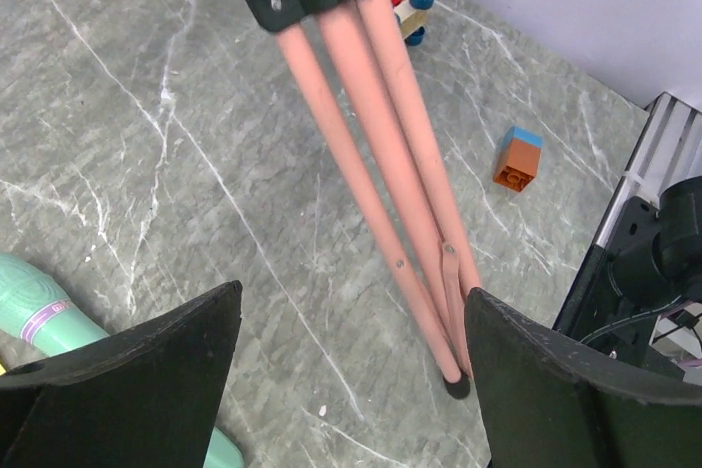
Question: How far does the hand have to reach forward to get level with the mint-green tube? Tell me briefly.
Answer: 0.072 meters ahead.

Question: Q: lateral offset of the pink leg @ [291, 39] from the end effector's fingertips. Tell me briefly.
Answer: About 0.029 meters to the left.

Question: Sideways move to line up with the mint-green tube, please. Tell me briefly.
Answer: 0.234 meters to the left.

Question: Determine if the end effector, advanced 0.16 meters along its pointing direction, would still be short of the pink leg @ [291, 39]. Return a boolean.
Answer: False

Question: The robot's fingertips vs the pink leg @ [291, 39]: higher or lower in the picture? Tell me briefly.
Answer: In the picture, the robot's fingertips appear lower than the pink leg @ [291, 39].

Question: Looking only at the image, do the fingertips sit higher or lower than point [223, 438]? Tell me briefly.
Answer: In the image, the fingertips appear higher than point [223, 438].

